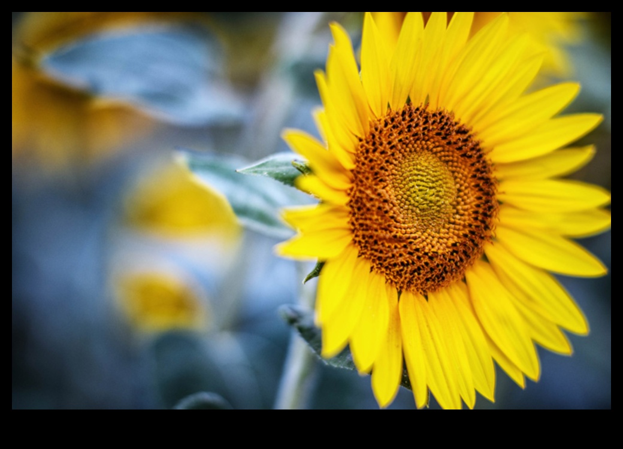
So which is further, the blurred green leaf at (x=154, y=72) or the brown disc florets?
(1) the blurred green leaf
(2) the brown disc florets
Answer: 1
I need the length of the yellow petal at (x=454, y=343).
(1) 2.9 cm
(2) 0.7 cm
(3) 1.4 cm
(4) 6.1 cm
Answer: 4
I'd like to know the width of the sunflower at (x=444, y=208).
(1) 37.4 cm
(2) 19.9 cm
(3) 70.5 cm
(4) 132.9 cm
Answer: 2
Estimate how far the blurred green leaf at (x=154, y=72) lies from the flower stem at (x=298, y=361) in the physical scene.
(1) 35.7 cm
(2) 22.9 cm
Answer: 2
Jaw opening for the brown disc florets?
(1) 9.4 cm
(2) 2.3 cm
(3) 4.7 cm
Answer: 1
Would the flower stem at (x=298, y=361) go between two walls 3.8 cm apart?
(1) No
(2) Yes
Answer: 2
